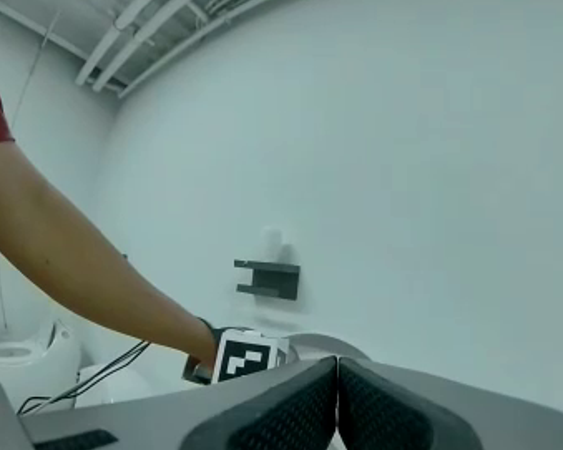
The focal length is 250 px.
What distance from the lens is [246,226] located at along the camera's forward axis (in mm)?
834

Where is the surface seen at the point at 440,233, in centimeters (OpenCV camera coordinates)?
(35.5, 1.7, 48.5)

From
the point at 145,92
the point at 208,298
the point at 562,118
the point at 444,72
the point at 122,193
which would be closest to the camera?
the point at 562,118

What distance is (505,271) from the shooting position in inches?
15.06

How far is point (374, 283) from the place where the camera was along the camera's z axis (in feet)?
1.80

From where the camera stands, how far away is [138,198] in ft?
4.53

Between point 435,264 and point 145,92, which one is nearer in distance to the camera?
point 435,264

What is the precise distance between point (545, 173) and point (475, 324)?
15.33 inches

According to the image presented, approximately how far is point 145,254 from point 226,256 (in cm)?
58.6

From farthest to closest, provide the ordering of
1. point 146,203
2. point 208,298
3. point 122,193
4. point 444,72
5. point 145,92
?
point 145,92 → point 122,193 → point 146,203 → point 208,298 → point 444,72

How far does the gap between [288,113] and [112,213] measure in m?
1.41

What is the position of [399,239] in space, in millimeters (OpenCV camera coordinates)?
(274, 34, 540)

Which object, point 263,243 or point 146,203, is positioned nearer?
point 263,243

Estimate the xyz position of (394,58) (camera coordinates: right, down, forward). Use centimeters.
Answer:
(33.7, -54.7, 66.9)

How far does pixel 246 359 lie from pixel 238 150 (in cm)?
83.5

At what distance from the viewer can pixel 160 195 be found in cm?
123.2

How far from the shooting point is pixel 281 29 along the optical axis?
3.499 feet

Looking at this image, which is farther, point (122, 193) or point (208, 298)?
point (122, 193)

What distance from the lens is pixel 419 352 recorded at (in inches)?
17.71

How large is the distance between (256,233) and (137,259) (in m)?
0.80

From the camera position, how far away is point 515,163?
16.12 inches

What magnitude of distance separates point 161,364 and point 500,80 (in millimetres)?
1535

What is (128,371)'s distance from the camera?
0.81 meters
